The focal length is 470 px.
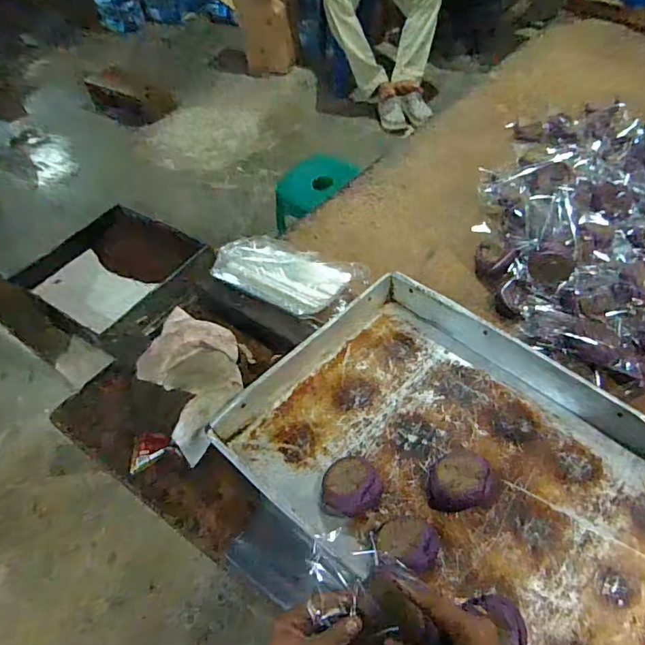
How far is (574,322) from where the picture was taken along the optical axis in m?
0.78

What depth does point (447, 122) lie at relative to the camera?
1.28m

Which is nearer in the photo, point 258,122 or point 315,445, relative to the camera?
point 315,445

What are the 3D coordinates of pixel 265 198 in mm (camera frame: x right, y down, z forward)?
(-231, -540, 2242)

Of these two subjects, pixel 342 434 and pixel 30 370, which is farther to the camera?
pixel 30 370

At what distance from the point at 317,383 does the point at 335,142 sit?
2003 millimetres

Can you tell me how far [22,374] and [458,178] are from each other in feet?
5.49

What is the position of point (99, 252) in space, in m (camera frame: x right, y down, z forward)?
(-0.838, -0.252, 2.007)

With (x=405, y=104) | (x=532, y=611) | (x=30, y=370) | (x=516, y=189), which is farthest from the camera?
(x=405, y=104)

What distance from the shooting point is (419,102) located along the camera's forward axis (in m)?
2.42

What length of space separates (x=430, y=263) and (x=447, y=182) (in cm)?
26.9

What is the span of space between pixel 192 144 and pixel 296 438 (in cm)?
206.9

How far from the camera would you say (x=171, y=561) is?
1.32 metres

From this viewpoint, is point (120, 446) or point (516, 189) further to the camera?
point (516, 189)

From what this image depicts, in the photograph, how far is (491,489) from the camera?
58.2cm

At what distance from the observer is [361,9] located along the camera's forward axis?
2.42 metres

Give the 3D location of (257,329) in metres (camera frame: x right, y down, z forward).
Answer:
(-0.111, 0.020, 0.887)

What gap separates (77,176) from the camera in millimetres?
2459

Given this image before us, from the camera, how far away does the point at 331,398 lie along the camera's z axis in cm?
71.5

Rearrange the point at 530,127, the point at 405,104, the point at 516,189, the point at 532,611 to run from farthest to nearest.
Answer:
the point at 405,104 → the point at 530,127 → the point at 516,189 → the point at 532,611

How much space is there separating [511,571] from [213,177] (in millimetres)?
2113

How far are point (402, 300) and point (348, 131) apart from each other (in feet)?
6.37

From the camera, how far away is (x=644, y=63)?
4.715ft
